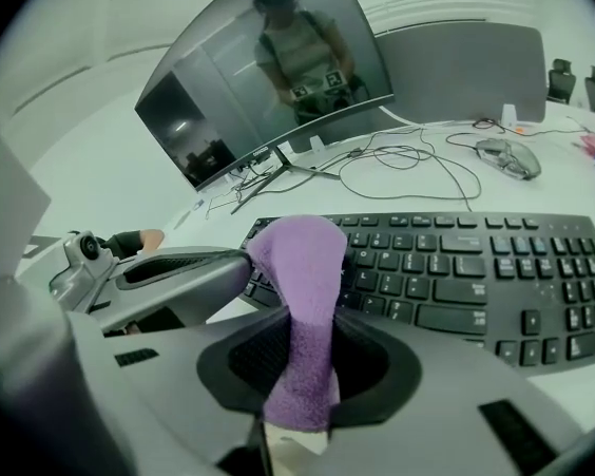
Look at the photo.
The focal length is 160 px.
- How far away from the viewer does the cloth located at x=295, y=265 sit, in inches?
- 4.4 inches
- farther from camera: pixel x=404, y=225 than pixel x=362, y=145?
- No
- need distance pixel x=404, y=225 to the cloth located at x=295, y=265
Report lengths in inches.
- 4.0 inches
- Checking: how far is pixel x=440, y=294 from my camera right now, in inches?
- 3.1 inches
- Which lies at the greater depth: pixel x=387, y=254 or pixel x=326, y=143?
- Pixel x=326, y=143
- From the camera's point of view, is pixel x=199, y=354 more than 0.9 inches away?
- Yes
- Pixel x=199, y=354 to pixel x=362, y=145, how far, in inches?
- 18.8 inches
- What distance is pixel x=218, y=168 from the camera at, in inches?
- 16.4 inches
